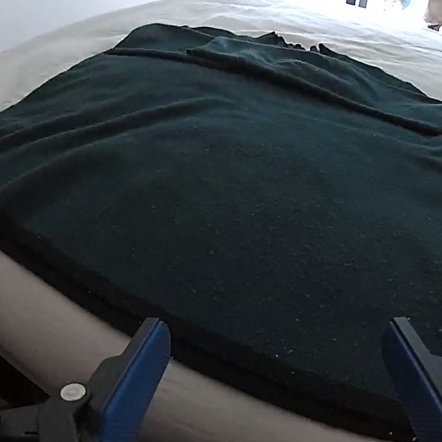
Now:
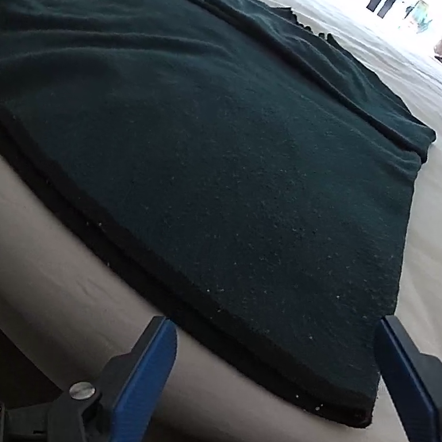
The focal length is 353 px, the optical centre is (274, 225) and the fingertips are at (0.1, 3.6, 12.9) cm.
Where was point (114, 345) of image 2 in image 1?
[197, 430]
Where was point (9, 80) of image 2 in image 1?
[22, 201]
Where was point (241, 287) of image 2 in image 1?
[308, 341]
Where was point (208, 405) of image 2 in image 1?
out of view
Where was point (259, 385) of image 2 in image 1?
[350, 432]
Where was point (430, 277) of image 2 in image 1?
out of view
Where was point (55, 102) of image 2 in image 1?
[73, 209]
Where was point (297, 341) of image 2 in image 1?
[379, 378]
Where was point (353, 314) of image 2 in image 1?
[428, 331]
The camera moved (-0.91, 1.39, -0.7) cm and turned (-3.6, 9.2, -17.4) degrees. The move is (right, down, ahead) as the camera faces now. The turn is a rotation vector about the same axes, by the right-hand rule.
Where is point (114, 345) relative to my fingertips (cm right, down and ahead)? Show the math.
In image 1: (197, 430)
Lens distortion: significant, but it mostly cancels in the depth
Without the rotation = (197, 430) rotated by (3.6, -9.2, 17.4) degrees = (82, 372)
Disparity in x = 82 - 114 = -32 px
Pixels from centre = 82 - 274 = -192 px
Depth = (focal length * move right - pixels from centre * move ahead) / disparity = (353 * (-0.91) - (-192) * (-0.7)) / (-32) = (-321.23 - 134.4) / (-32) = -455.63 / (-32) = 14.2 cm
Right of the camera: about -7.3 cm
Down from the camera: about 5.5 cm
Offset = (right, down, depth) - fingertips = (-7.3, 5.5, 14.2) - (0.1, 3.6, 12.9) = (-7.4, 1.9, 1.3) cm
Would closing now pinch that exact spot? no
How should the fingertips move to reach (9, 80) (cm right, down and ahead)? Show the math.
In image 1: (22, 201)
Lens distortion: too large to triangulate
Estimated depth: about 17.3 cm
Right of the camera: about -17.9 cm
Down from the camera: about -9.8 cm
Offset = (right, down, depth) - fingertips = (-17.9, -9.8, 17.3) - (0.1, 3.6, 12.9) = (-18.0, -13.4, 4.4) cm
Would closing now pinch that exact spot? no
